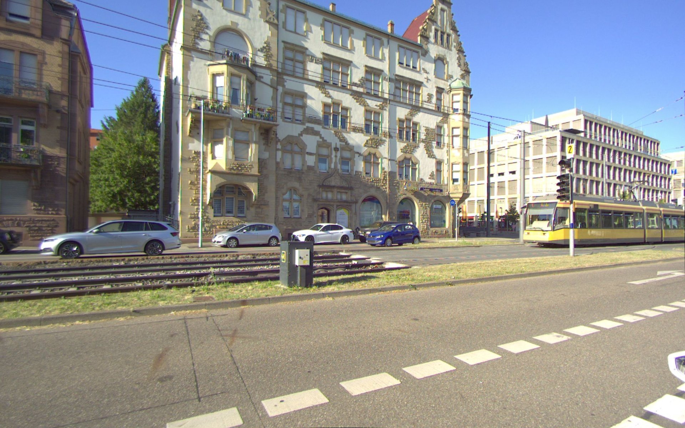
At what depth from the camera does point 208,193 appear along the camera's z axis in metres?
23.5

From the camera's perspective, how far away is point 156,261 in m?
11.9

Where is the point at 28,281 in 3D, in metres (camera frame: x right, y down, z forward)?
(-7.00, 1.39, 7.77)

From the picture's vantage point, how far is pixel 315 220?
29.1 m

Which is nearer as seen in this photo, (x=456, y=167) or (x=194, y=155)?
(x=194, y=155)

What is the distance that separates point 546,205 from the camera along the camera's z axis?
22.6m

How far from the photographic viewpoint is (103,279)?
8481mm

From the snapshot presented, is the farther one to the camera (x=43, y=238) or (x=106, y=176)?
(x=106, y=176)

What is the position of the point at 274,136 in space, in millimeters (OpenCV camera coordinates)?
(-5454, -5881, 26934)

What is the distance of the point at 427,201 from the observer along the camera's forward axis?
35460 millimetres

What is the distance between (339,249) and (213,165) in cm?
1200

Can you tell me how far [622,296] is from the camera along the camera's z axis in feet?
22.5

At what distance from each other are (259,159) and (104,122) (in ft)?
113

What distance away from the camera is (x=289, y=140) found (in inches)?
1099

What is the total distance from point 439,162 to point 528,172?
1840 inches

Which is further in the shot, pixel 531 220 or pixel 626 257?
pixel 531 220

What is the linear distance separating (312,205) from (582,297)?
23309 millimetres

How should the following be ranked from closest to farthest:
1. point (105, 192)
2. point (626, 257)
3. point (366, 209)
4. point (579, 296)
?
point (579, 296) → point (626, 257) → point (366, 209) → point (105, 192)

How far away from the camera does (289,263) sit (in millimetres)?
6883

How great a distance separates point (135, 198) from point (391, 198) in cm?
3041

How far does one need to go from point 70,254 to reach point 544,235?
24.5m

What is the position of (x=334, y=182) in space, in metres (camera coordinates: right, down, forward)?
(-0.87, -2.79, 29.80)

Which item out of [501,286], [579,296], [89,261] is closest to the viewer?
[579,296]
